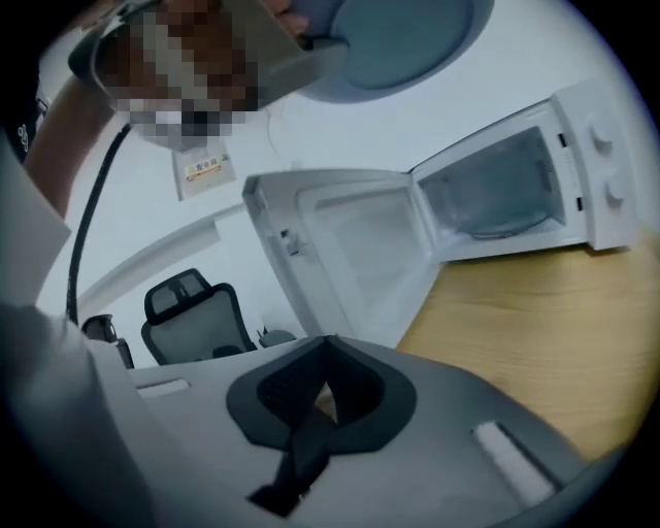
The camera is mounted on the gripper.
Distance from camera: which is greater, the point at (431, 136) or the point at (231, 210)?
the point at (231, 210)

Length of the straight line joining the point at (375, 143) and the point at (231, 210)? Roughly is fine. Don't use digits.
one hundred seven centimetres

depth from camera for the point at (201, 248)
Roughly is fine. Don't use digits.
one hundred three centimetres

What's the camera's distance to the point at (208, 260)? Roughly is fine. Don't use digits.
one hundred six centimetres

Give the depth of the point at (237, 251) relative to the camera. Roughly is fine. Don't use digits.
one hundred seven centimetres

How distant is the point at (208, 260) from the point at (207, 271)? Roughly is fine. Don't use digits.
nine centimetres

